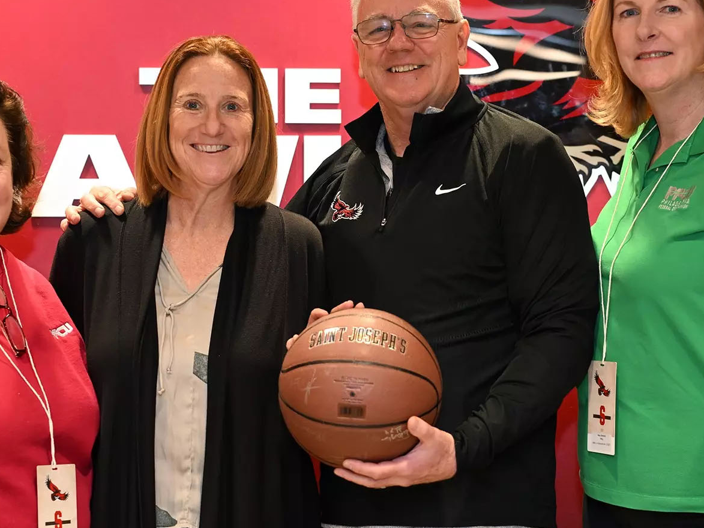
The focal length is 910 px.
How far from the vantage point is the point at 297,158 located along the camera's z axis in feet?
9.79

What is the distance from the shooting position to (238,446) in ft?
6.53

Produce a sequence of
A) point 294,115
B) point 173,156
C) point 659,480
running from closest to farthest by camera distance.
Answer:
point 659,480, point 173,156, point 294,115

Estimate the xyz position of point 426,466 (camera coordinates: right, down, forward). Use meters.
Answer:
(0.14, 0.39, 1.77)

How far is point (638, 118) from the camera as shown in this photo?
2.24 m

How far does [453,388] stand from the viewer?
77.0 inches

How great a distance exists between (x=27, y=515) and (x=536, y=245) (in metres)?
1.19

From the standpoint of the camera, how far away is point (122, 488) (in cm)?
197

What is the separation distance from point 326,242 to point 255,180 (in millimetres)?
225

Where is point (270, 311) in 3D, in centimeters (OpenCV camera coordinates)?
(-18, 11, 208)

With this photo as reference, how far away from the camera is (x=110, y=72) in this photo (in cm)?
296

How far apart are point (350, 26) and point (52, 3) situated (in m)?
0.94

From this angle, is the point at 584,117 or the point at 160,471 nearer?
the point at 160,471

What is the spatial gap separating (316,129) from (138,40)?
629mm

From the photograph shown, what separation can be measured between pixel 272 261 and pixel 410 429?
2.00ft

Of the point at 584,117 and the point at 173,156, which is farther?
the point at 584,117

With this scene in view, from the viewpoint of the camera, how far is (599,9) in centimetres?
212

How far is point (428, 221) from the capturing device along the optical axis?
2033mm

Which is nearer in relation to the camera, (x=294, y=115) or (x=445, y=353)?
(x=445, y=353)

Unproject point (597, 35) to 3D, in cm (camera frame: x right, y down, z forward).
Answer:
(59, -55, 215)

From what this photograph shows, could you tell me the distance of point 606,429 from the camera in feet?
6.35

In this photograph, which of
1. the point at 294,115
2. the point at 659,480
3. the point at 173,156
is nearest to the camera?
the point at 659,480

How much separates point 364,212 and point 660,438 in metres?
0.83
